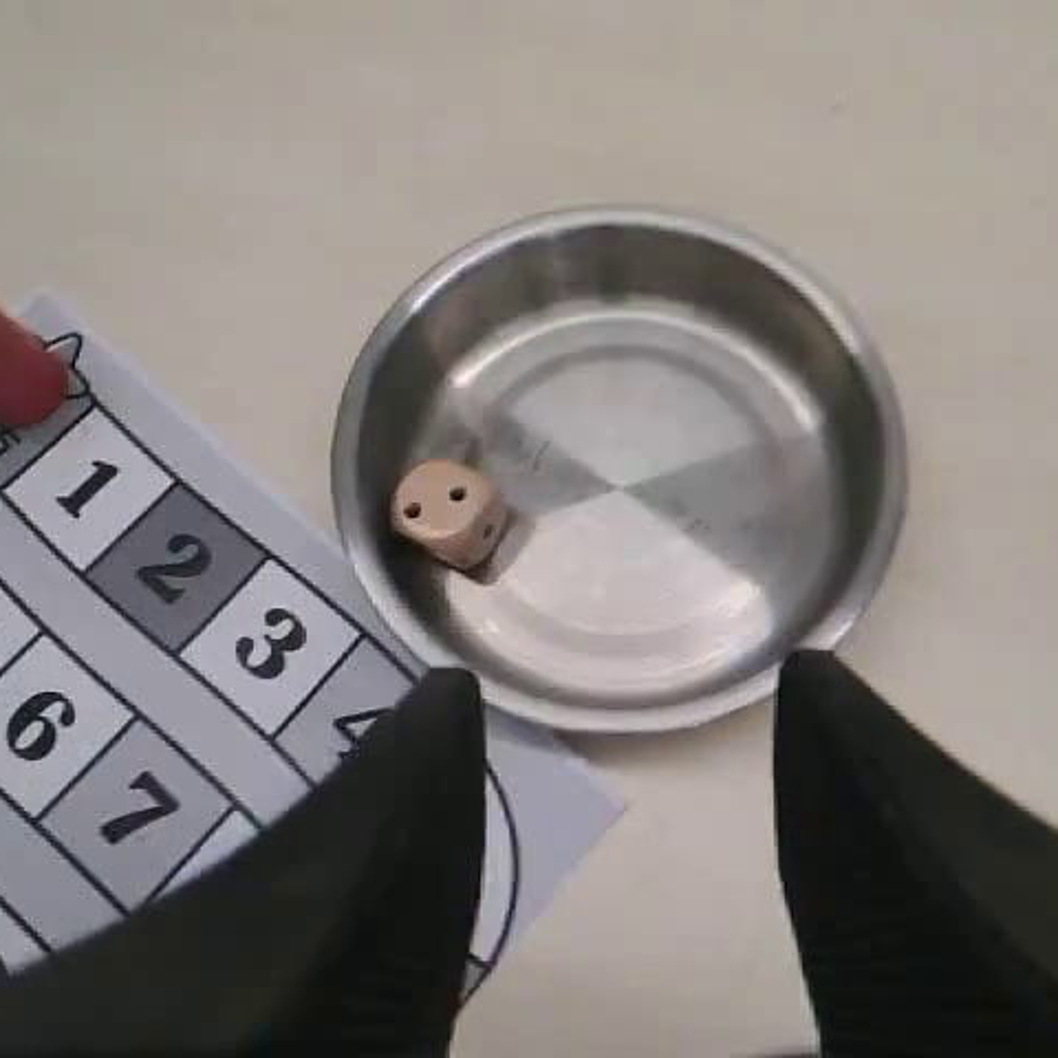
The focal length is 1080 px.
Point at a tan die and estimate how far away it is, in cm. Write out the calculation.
Pixel: (448, 510)
Edges: (405, 477), (500, 546)
Size in pixels = √((500 - 405)² + (546 - 477)²) = 117 px
Physical size ≈ 4.0 cm
Depth = focal length · physical size / size in pixels = 1080 · 4.0 / 117 = 36.9 cm
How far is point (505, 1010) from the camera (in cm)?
32.4
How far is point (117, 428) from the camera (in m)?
0.397
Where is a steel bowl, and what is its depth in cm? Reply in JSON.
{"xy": [851, 552], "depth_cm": 34.5}
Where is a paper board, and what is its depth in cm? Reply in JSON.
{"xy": [82, 662], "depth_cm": 36.5}
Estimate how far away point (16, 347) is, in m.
0.376
